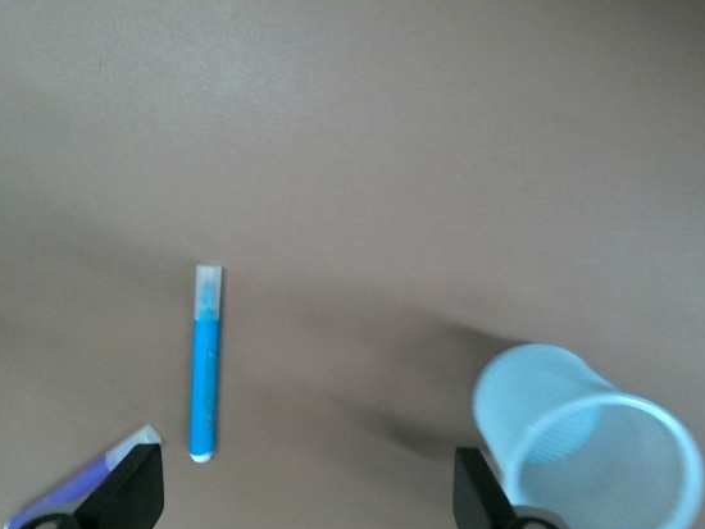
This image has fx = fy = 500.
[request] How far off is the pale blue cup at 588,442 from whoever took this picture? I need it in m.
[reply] About 0.311m from the camera.
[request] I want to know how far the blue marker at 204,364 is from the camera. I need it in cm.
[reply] Maybe 31.5cm.
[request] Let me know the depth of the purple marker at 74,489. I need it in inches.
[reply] It's 13.0in away.
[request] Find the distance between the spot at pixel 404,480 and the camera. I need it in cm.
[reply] Roughly 33.1cm from the viewpoint.
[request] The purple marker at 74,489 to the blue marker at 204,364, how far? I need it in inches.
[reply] Approximately 5.2in.
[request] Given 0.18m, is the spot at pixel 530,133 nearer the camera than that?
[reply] No.
